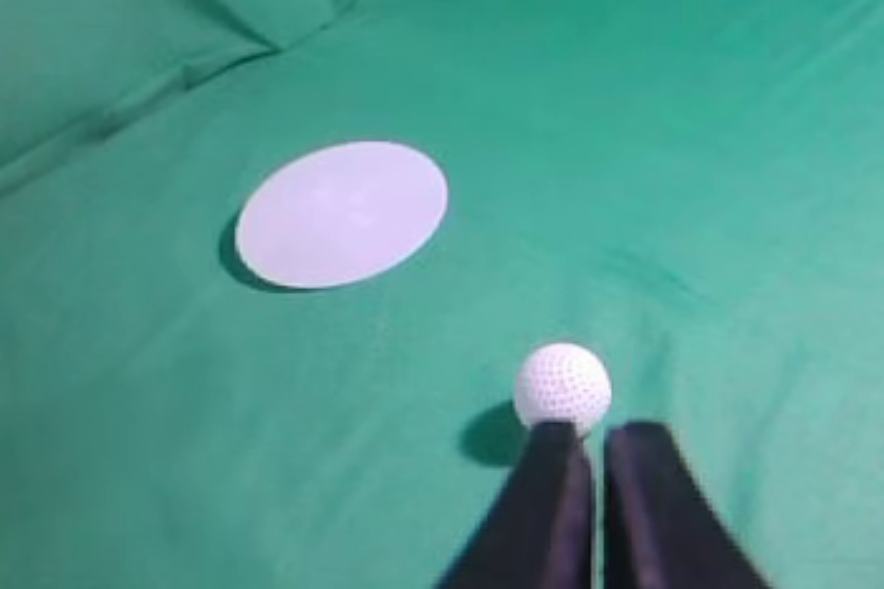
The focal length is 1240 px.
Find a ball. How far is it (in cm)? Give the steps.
Pixel: (561, 385)
Endpoints: (516, 378), (608, 395)
Span in pixels = sqrt((608 - 516)^2 + (395 - 378)^2) = 94 px
Physical span ≈ 3.7 cm
Depth = focal length * physical span / span in pixels = 1240 * 3.7 / 94 = 48.8 cm
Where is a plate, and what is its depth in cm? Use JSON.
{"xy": [342, 213], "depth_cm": 67.7}
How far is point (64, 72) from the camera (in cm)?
79.6
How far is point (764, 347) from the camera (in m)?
0.54
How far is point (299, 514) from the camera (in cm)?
50.4
